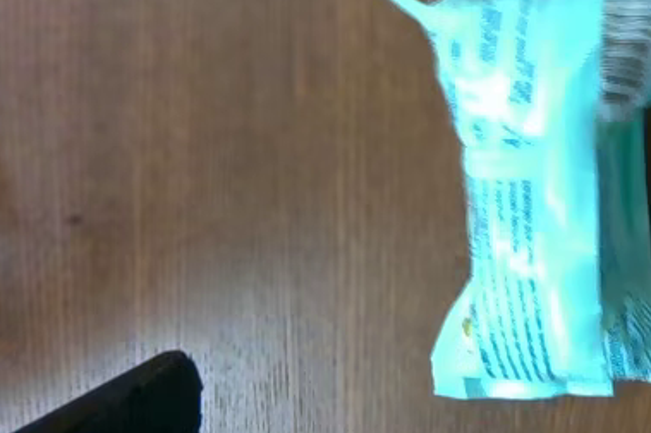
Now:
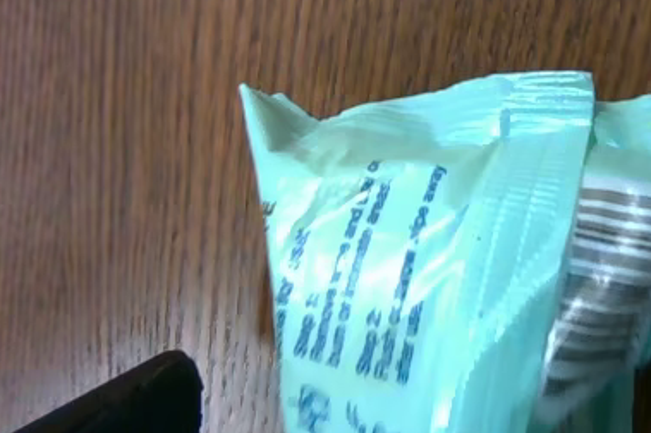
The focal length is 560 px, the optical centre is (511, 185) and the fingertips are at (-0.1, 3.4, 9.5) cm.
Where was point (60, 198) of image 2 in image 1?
[246, 93]
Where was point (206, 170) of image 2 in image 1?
[345, 57]
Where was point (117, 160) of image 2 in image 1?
[286, 59]
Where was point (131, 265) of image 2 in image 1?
[299, 132]
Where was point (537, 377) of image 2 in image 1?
[597, 90]
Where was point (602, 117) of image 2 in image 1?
out of view
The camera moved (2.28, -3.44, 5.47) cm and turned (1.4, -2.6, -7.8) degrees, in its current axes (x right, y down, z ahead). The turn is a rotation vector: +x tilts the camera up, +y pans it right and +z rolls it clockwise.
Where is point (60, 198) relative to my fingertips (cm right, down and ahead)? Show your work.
In image 1: (246, 93)
Lens distortion: small
With the camera's turn undone = (246, 93) rotated by (-1.4, 2.6, 7.8) degrees = (291, 76)
Disparity in x = 291 - 60 = 231 px
Pixels from centre = 291 - 511 = -220 px
Depth = (focal length * move right - pixels from centre * move ahead) / disparity = (560 * 2.28 - (-220) * 5.47) / 231 = (1276.8 - (-1203.4)) / 231 = 2480.2 / 231 = 10.7 cm
Right of the camera = (x - centre x) * depth / focal length = (60 - 511) * 10.7 / 560 = -8.6 cm
Down from the camera = (y - centre y) * depth / focal length = (198 - 185) * 10.7 / 560 = 0.2 cm
Offset = (right, down, depth) - fingertips = (-8.6, 0.2, 10.7) - (-0.1, 3.4, 9.5) = (-8.5, -3.2, 1.2) cm
Between the fingers? no
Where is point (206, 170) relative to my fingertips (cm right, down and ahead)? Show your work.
In image 1: (345, 57)
Lens distortion: small
With the camera's turn undone = (345, 57) rotated by (-1.4, 2.6, 7.8) degrees = (391, 53)
Disparity in x = 391 - 206 = 185 px
Pixels from centre = 391 - 511 = -120 px
Depth = (focal length * move right - pixels from centre * move ahead) / disparity = (560 * 2.28 - (-120) * 5.47) / 185 = (1276.8 - (-656.4)) / 185 = 1933.2 / 185 = 10.4 cm
Right of the camera = (x - centre x) * depth / focal length = (206 - 511) * 10.4 / 560 = -5.7 cm
Down from the camera = (y - centre y) * depth / focal length = (170 - 185) * 10.4 / 560 = -0.3 cm
Offset = (right, down, depth) - fingertips = (-5.7, -0.3, 10.4) - (-0.1, 3.4, 9.5) = (-5.6, -3.7, 0.9) cm
Between the fingers? no
